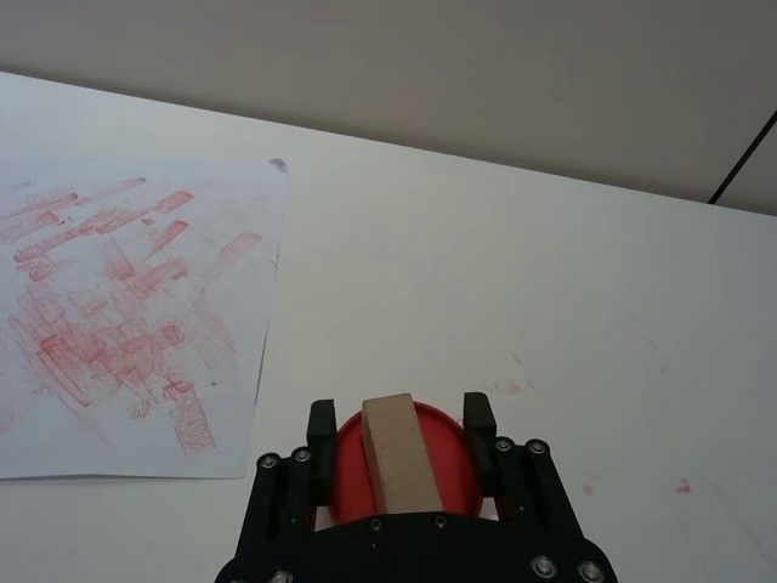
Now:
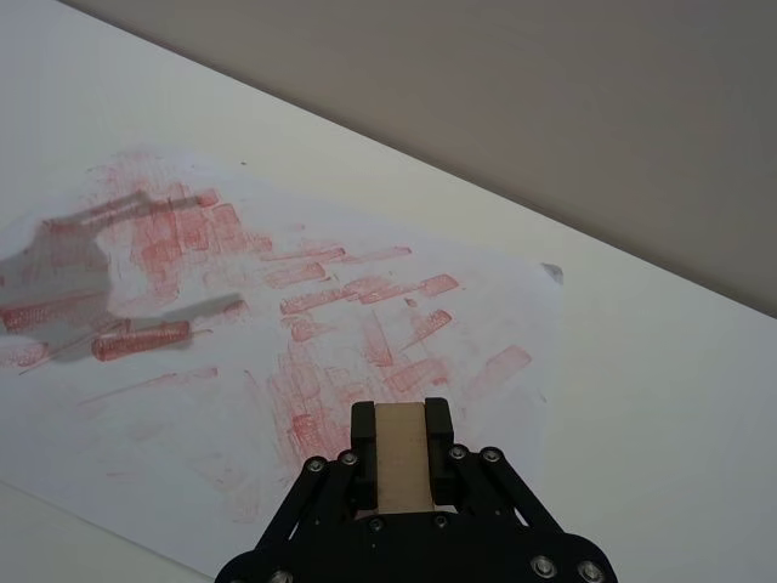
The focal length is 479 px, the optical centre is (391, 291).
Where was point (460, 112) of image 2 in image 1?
[167, 44]
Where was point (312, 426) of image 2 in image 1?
[61, 342]
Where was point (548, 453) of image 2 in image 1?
[280, 302]
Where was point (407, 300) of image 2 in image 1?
[144, 221]
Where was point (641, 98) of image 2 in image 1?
out of view
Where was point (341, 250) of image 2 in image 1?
[73, 195]
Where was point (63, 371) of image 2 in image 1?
out of view
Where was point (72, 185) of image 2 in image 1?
out of view
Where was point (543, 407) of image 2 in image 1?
[274, 270]
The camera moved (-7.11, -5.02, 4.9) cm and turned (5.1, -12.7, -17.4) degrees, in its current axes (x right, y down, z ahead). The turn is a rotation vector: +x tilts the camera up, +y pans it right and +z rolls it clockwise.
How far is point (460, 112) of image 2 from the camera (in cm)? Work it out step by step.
In image 1: (167, 44)
Lens distortion: small
With the camera's turn undone = (167, 44) rotated by (-5.1, 12.7, 17.4) degrees = (359, 73)
Disparity in x = 359 − 460 = -101 px
Pixels from centre = 359 − 391 = -32 px
Depth = (focal length × move right − pixels from centre × move ahead) ÷ disparity = (479 × (-7.11) − (-32) × 4.9) ÷ (-101) = (-3405.69 − (-156.8)) ÷ (-101) = -3248.89 ÷ (-101) = 32.2 cm
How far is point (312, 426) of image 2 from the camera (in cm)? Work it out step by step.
In image 1: (61, 342)
Lens distortion: small
With the camera's turn undone = (61, 342) rotated by (-5.1, 12.7, 17.4) degrees = (191, 301)
Disparity in y = 301 − 426 = -125 px
Pixels from centre = 301 − 291 = 10 px
Depth = (focal length × move down − pixels from centre × move ahead) ÷ disparity = (479 × (-5.02) − 10 × 4.9) ÷ (-125) = (-2404.58 − 49) ÷ (-125) = -2453.58 ÷ (-125) = 19.6 cm
